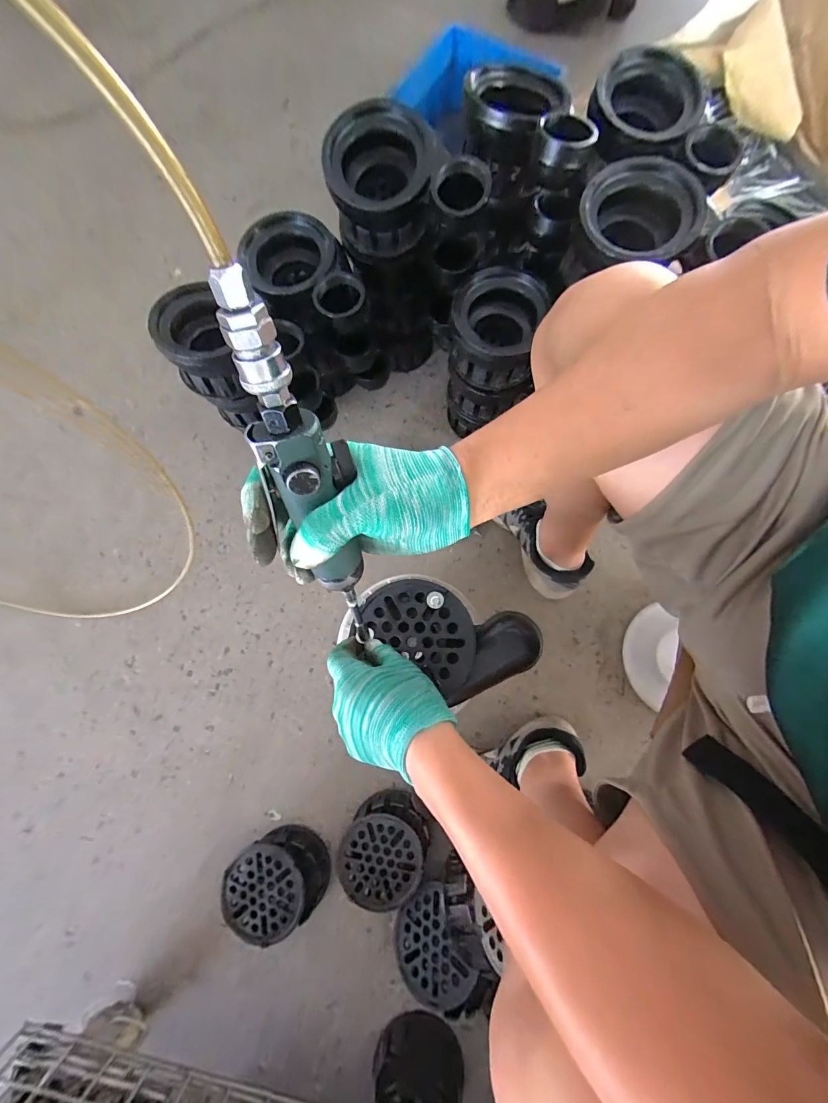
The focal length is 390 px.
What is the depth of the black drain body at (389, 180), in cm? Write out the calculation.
Edges: (381, 98), (381, 261)
True size ≈ 22.7 cm
Size in the image = 261 - 98 = 163 px
Depth = focal length * true size / size in the image = 390 * 22.7 / 163 = 54.3 cm
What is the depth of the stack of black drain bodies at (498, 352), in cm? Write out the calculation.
Edges: (499, 267), (461, 438)
True size ≈ 29.8 cm
Size in the image = sqrt((499 - 461)^2 + (438 - 267)^2) = 175 px
Depth = focal length * true size / size in the image = 390 * 29.8 / 175 = 66.4 cm
